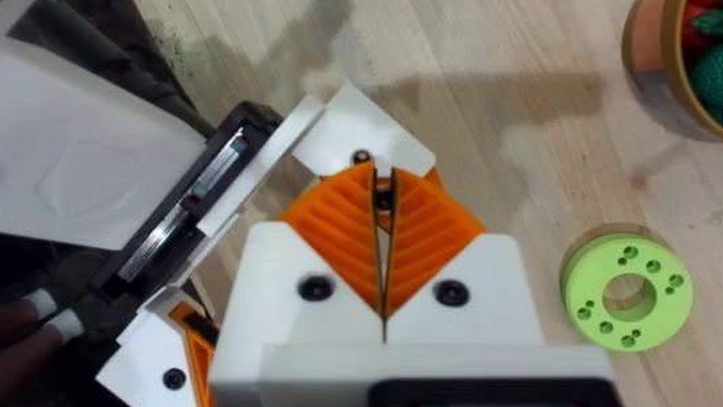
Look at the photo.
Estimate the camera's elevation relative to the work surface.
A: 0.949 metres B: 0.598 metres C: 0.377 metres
C

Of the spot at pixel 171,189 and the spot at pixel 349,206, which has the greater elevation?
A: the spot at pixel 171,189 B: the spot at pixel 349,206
B

